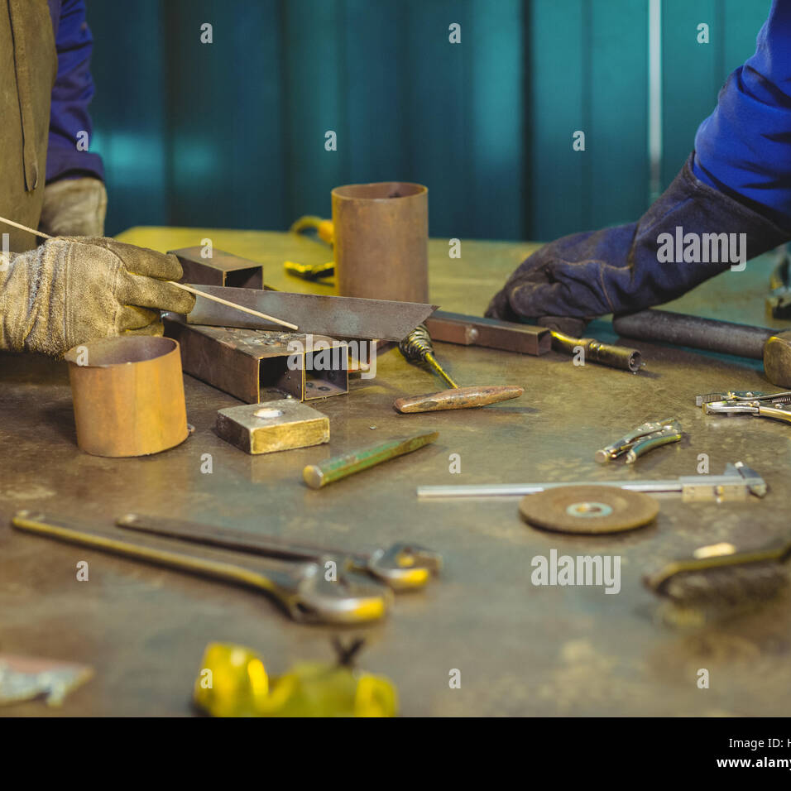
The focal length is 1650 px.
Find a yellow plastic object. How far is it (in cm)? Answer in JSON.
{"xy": [289, 690], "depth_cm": 102.1}
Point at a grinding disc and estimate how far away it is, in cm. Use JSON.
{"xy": [588, 509], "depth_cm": 124.6}
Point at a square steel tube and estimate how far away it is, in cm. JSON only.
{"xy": [261, 361], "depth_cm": 155.5}
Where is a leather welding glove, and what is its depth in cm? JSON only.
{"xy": [633, 257], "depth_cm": 173.3}
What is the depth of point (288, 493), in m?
1.31
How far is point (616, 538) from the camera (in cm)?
121.7
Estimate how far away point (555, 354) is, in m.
1.68
